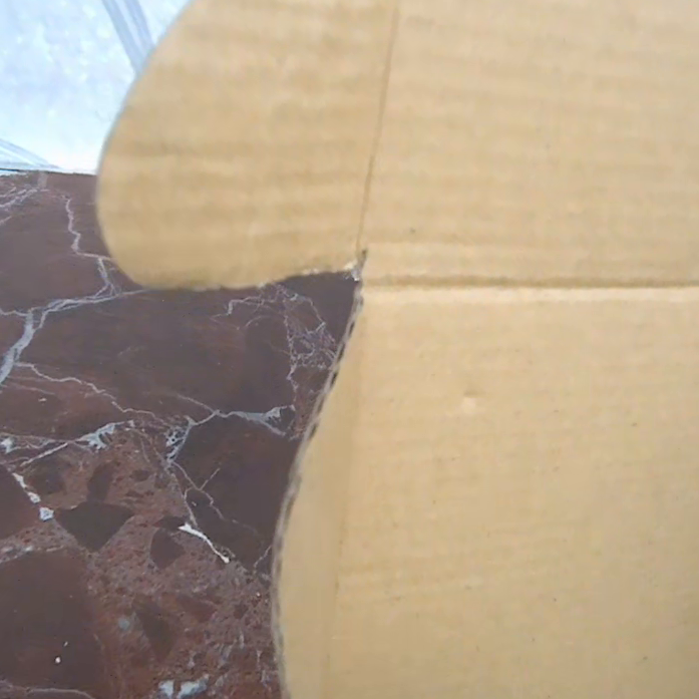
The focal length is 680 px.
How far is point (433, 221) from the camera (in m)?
0.096
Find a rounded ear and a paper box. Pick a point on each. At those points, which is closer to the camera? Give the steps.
Rounded ear: pixel (239, 145), depth ≈ 7.9 cm
Paper box: pixel (640, 597), depth ≈ 15.5 cm
Compare the depths: 7.9 < 15.5
Answer: rounded ear
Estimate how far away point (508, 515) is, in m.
0.131
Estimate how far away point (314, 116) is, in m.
0.080
